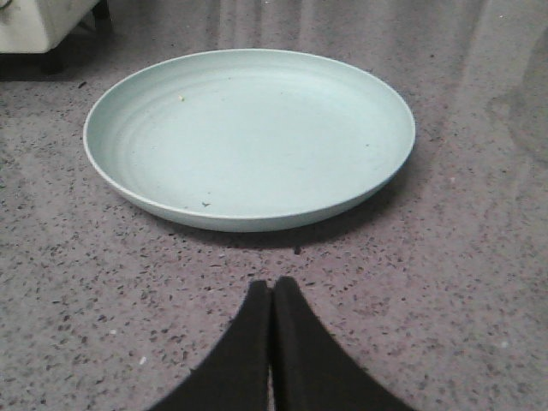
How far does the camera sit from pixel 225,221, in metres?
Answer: 0.190
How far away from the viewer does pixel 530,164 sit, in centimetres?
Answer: 27.4
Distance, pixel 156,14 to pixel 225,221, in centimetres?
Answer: 38.2
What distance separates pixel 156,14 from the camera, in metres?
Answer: 0.484
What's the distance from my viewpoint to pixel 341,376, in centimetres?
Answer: 7.0
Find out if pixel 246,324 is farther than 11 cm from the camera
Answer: no
